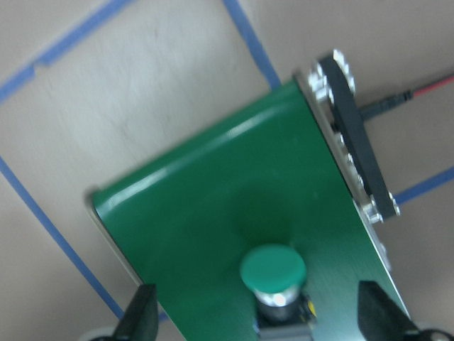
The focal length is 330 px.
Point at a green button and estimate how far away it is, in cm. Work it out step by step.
Position in the image: (273, 268)
Endpoints: (240, 268), (306, 268)
Apparent size = 306 - 240 = 66 px
Real size ~ 4.3 cm
Distance = focal length * real size / apparent size = 330 * 4.3 / 66 = 21.5 cm
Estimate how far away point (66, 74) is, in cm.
26.6
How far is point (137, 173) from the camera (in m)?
0.215
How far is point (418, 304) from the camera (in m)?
0.308
